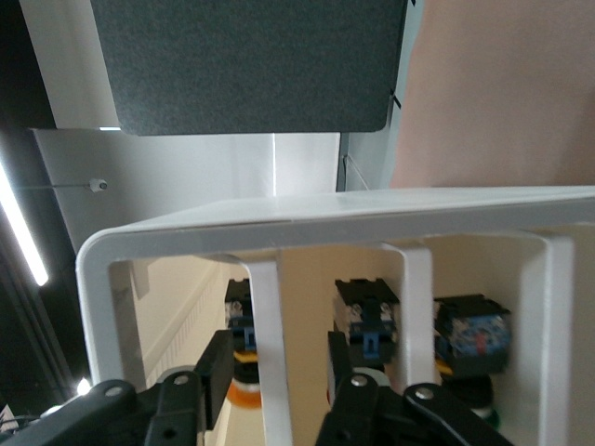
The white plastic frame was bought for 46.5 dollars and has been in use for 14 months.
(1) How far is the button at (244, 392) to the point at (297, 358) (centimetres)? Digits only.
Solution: 4.4
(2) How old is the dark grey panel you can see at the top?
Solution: I can't tell the panel's age from this photo.
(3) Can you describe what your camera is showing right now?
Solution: My black gripper fingers are at the bottom of the view, in front of a white plastic frame with black electrical-looking parts inside it. Behind the frame are a dark grey panel, a plain pinkish-tan surface and a pale ceiling or wall. A bright strip light glows on the left.
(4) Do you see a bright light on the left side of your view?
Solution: Yes, a glowing strip light.
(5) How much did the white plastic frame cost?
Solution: The white plastic frame cost 46.5 dollars.
